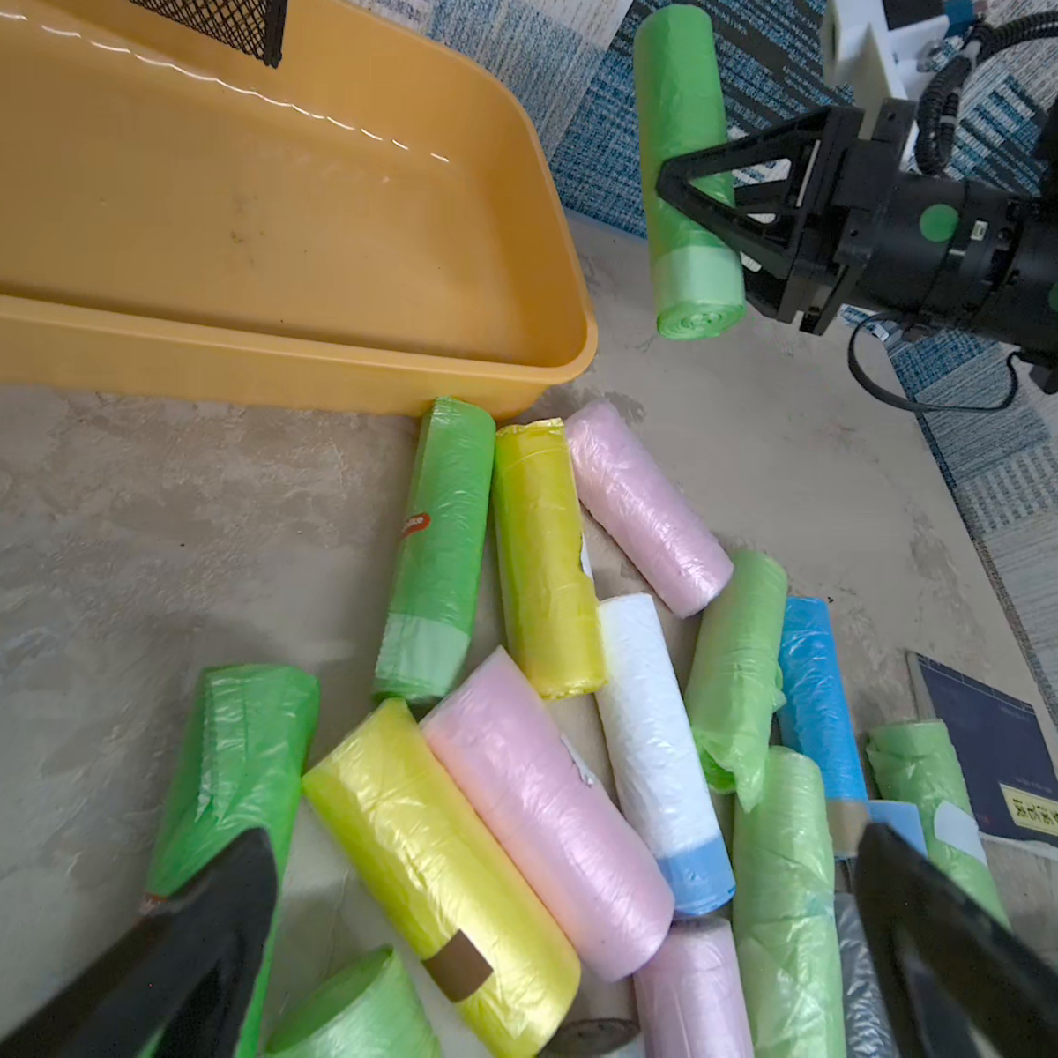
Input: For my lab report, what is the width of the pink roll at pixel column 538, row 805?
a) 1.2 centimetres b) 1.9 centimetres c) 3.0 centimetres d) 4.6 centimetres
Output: d)
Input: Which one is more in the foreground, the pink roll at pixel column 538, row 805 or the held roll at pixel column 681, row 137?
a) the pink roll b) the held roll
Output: a)
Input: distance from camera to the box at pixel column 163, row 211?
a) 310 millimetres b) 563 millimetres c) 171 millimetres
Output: a)
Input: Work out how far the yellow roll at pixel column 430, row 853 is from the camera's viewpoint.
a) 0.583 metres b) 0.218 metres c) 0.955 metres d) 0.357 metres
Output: b)
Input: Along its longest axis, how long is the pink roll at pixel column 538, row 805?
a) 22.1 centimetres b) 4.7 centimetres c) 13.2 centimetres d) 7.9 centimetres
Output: c)
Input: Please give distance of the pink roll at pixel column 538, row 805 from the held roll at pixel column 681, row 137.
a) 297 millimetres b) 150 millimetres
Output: a)
